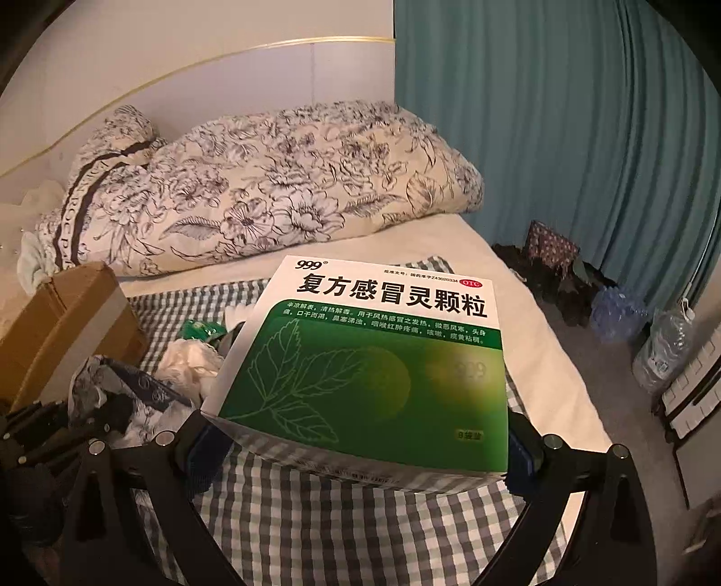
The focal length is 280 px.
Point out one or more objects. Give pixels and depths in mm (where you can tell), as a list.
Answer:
- bed stand water bottles (663, 352)
- teal curtain (563, 135): 1027 mm

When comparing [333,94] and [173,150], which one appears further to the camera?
[333,94]

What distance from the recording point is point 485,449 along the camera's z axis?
6.4cm

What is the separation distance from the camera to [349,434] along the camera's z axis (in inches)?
2.69

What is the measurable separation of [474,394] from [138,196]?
0.672 m

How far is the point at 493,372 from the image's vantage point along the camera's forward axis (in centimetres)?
7.9

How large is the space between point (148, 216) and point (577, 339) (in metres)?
1.753

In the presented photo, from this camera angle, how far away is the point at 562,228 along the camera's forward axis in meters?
1.462

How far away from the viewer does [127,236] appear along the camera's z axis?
41.3cm

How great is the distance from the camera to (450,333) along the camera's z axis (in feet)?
0.290

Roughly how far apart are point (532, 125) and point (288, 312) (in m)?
1.596

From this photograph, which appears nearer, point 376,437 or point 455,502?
point 376,437

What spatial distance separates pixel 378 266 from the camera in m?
0.109

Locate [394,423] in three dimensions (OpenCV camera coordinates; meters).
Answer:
(0.009, 0.033, 0.070)

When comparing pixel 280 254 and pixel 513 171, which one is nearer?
pixel 280 254

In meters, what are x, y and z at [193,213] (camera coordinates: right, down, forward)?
(-0.318, -0.171, 0.447)

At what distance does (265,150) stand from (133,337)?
1.735 ft

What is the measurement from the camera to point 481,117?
1012mm
